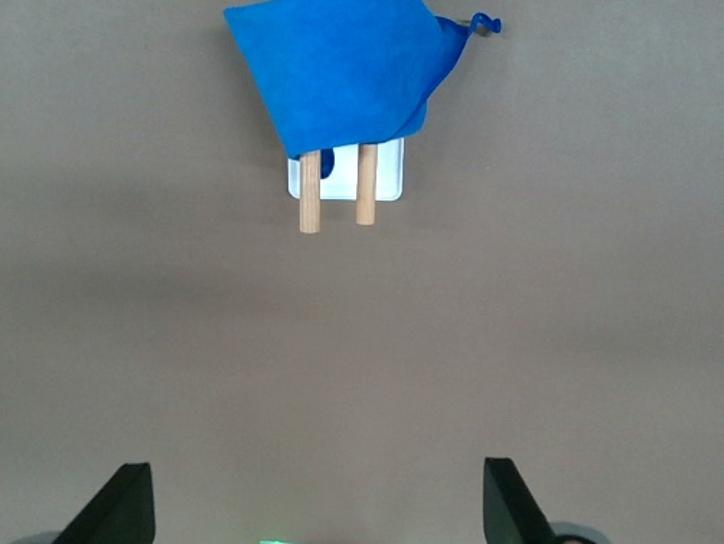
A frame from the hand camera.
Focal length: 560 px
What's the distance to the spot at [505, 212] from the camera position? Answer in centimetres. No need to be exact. 53
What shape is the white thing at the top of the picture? The part that shows looks like a rectangle with rounded corners.
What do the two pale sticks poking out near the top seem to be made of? Light-coloured wood
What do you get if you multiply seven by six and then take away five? Thirty-seven
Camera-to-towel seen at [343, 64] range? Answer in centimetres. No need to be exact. 36
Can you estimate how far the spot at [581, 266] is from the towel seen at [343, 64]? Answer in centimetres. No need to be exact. 32
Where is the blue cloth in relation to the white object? The blue cloth is lying partly on top of the white object.
